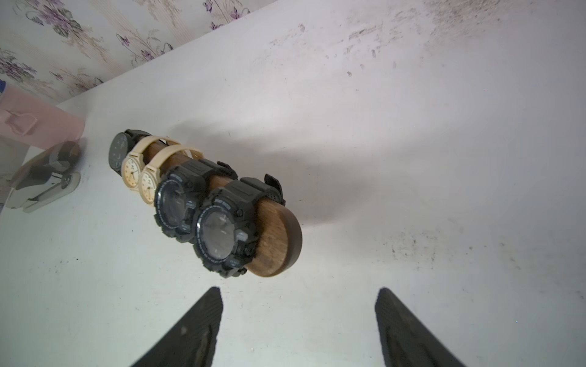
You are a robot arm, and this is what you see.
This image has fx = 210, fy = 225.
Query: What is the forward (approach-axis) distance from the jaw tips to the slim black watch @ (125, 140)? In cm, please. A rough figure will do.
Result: 16 centimeters
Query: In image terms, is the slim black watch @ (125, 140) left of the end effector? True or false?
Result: true
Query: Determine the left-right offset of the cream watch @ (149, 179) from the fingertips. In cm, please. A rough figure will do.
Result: left 14 centimeters
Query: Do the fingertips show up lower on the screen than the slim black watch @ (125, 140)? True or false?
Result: true
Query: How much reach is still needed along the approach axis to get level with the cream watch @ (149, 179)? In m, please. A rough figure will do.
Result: 0.11 meters
